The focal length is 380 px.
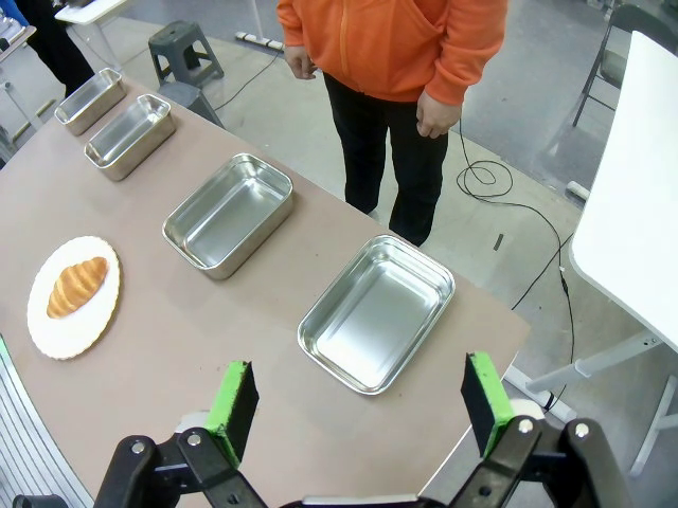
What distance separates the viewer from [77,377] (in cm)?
48.1

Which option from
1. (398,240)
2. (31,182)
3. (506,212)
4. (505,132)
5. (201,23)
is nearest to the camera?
(398,240)

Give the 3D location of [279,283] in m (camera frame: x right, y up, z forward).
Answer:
(-0.084, -0.030, 0.530)

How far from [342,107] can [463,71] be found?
46.5cm

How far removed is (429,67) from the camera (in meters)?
0.67

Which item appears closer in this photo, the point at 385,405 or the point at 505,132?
the point at 385,405

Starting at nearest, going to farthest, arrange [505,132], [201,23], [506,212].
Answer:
[506,212], [505,132], [201,23]

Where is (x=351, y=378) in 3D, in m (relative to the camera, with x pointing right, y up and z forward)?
(0.015, -0.146, 0.465)

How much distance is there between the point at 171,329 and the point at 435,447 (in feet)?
1.28

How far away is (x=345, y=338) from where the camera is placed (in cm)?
49.0

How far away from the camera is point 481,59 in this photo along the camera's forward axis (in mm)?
594

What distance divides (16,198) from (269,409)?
792 mm

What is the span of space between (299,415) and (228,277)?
22.1cm

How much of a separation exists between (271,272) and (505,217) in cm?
134.8

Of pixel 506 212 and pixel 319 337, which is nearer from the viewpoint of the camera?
pixel 319 337

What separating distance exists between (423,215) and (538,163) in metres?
0.90

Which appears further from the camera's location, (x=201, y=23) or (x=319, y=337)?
(x=201, y=23)

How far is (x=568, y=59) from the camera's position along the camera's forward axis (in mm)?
2071

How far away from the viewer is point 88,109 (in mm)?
705

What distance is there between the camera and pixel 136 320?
0.52 meters

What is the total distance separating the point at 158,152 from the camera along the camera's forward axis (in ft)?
2.20

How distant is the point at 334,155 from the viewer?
5.914 ft

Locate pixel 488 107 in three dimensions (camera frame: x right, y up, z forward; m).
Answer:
(0.827, 0.855, 1.894)
